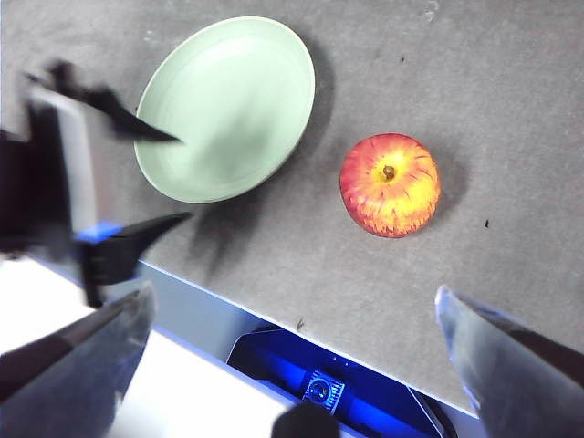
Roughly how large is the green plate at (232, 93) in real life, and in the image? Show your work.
Physical size ≈ 20.1 cm
Opposite edges: (151, 183), (297, 36)
Size in the image = √((297 − 151)² + (183 − 36)²) = 207 px
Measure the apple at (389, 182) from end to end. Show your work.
Physical size ≈ 7.2 cm
Opposite edges: (369, 138), (411, 232)
Size in the image = √((411 − 369)² + (232 − 138)²) = 103 px
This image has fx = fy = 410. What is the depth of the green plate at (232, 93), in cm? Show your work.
Depth = focal length × physical size ÷ size in the image = 410 × 20.1 ÷ 207 = 39.8 cm
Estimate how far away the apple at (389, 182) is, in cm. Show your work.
Depth = focal length × physical size ÷ size in the image = 410 × 7.2 ÷ 103 = 28.7 cm
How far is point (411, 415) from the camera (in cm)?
82.5
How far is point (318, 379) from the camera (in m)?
0.893
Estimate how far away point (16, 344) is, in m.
0.447
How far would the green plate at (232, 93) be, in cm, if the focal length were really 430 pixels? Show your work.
Depth = focal length × physical size ÷ size in the image = 430 × 20.1 ÷ 207 = 41.8 cm
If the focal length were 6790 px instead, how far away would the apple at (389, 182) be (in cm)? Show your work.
Depth = focal length × physical size ÷ size in the image = 6790 × 7.2 ÷ 103 = 474.6 cm
